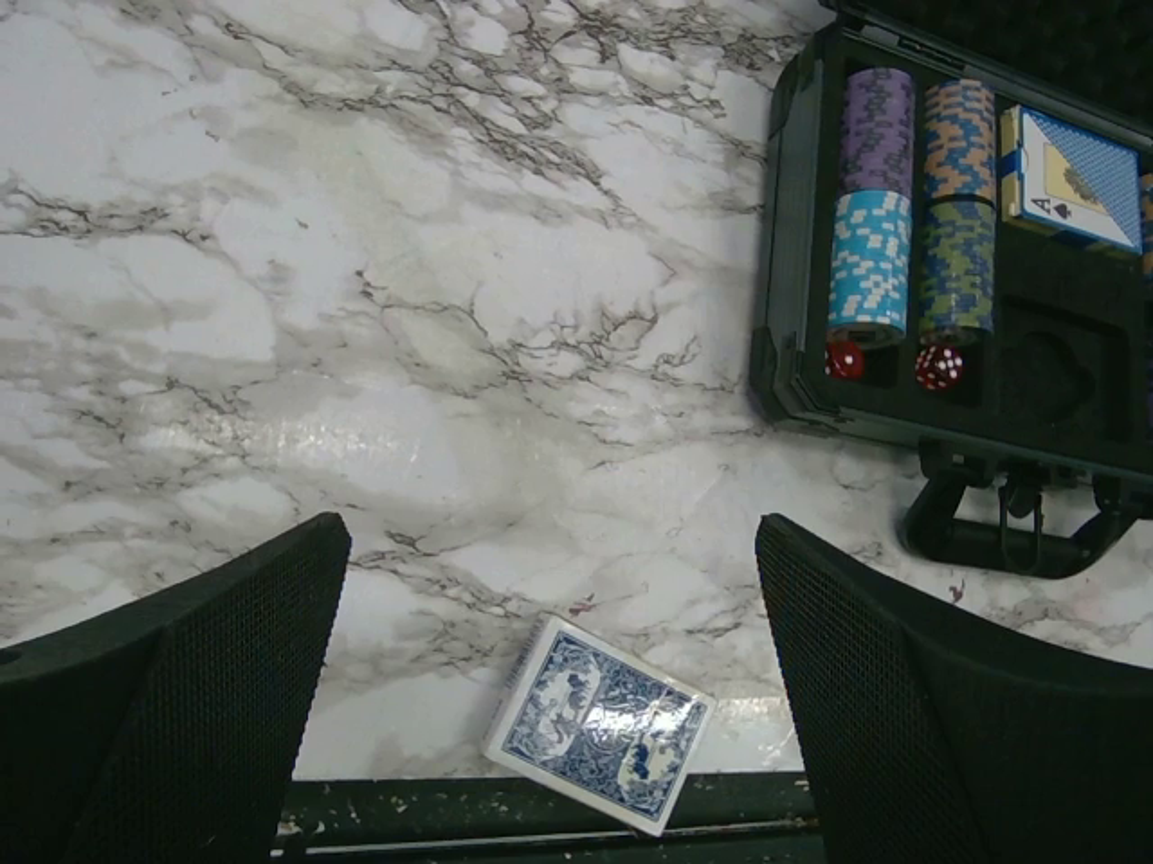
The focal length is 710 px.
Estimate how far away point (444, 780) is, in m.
0.312
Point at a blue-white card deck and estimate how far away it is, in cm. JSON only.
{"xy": [599, 728], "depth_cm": 30.8}
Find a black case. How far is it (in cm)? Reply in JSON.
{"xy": [1067, 58], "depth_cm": 40.4}
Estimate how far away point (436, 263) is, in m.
0.335
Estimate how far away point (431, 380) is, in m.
0.327
